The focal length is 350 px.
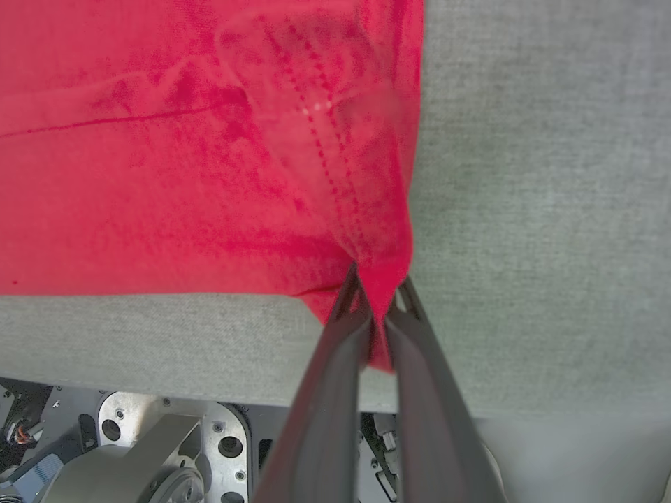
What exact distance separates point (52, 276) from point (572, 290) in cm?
18.4

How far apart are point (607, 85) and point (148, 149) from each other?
0.449 ft

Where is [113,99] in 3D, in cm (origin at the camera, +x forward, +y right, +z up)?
(10.7, -6.6, 4.6)

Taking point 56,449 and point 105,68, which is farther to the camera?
point 56,449

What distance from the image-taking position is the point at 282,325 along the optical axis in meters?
0.13

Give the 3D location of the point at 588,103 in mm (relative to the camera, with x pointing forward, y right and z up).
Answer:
(88, 72, 42)

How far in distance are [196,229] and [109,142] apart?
0.121 ft

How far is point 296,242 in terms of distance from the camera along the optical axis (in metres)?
0.11

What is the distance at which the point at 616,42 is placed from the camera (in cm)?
8.3

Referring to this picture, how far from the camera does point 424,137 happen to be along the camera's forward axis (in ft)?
0.32

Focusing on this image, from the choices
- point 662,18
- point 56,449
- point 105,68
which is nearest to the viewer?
point 662,18

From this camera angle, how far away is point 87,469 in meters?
0.31

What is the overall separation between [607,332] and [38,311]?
0.21 metres

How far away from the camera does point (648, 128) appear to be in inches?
3.44

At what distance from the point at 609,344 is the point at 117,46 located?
0.600 feet

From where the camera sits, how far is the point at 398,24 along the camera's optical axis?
0.291 ft

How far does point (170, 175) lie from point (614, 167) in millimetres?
136

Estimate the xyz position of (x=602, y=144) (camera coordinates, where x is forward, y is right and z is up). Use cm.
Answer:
(9.1, 7.8, 3.1)

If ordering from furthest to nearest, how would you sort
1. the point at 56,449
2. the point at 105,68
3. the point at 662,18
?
the point at 56,449
the point at 105,68
the point at 662,18

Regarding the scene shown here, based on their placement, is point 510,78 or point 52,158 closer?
point 510,78

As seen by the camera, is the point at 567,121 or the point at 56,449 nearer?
the point at 567,121

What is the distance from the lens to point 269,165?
0.10 meters

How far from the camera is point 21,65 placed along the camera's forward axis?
0.358 ft
